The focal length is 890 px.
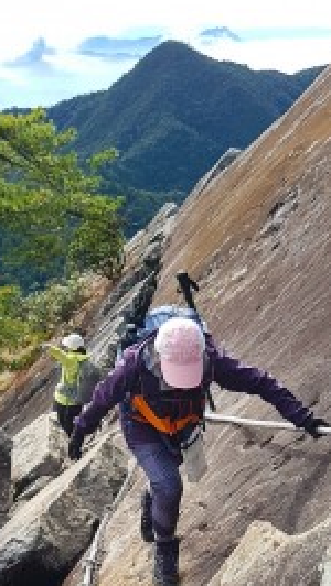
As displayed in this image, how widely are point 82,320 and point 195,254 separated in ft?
40.5

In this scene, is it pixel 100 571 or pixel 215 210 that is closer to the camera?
pixel 100 571

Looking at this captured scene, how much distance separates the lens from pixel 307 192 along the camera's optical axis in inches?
542

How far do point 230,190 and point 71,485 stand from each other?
11.1m

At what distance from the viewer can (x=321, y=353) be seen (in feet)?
28.0

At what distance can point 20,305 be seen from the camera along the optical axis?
35357 millimetres

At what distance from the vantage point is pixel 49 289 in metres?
34.2

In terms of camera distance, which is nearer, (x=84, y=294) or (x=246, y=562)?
(x=246, y=562)

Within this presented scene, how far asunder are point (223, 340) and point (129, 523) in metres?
3.28

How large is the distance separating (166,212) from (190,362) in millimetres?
27655

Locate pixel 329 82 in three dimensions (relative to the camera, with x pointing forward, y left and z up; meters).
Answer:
(18.72, -3.36, 4.32)

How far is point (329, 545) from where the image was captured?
14.2 feet

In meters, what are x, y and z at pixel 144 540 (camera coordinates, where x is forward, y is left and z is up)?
(8.35, 0.20, -2.34)

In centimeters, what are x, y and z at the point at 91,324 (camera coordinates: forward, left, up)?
(2793, 234, -101)

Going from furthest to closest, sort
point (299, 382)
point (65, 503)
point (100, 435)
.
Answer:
point (100, 435), point (65, 503), point (299, 382)

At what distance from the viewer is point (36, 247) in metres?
30.9

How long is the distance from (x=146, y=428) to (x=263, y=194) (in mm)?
9510

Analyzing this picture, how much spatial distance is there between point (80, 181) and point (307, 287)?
22253mm

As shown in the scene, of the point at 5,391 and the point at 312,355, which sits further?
the point at 5,391

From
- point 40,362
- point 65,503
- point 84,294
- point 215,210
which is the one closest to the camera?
point 65,503

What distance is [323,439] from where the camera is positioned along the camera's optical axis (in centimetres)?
708

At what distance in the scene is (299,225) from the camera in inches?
505

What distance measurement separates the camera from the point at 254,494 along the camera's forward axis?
7273mm
